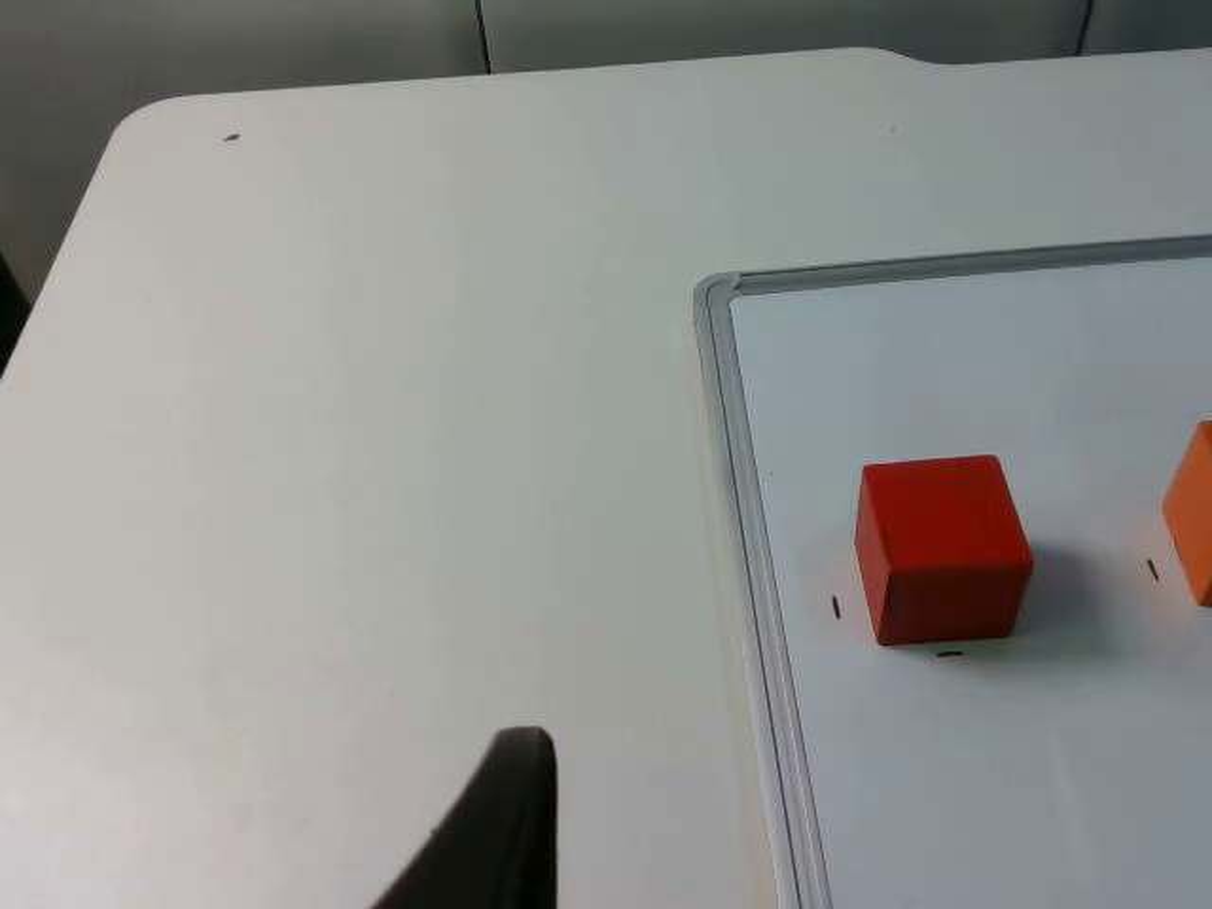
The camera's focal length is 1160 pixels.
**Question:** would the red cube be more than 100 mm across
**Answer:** no

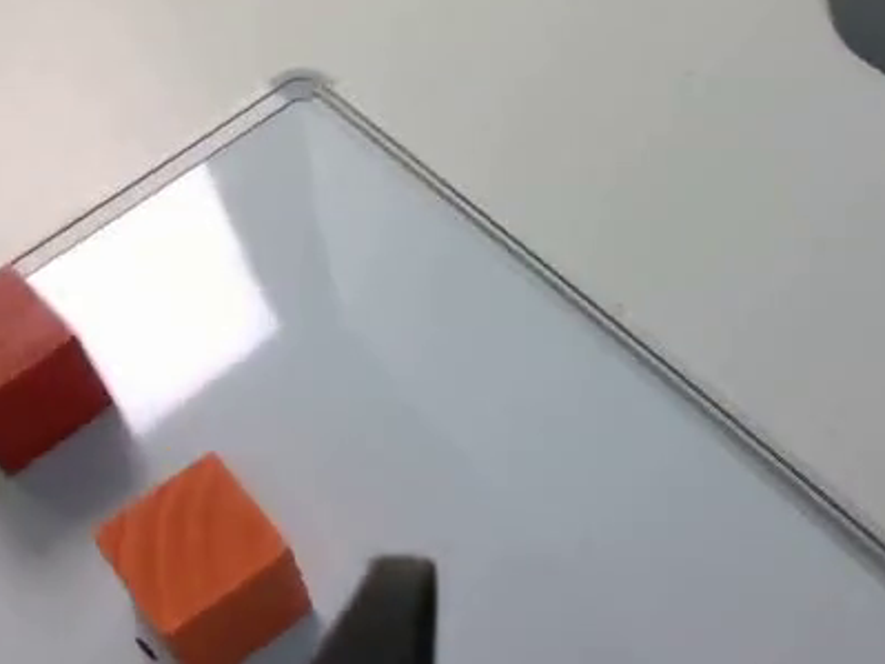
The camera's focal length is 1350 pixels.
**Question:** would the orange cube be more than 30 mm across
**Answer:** yes

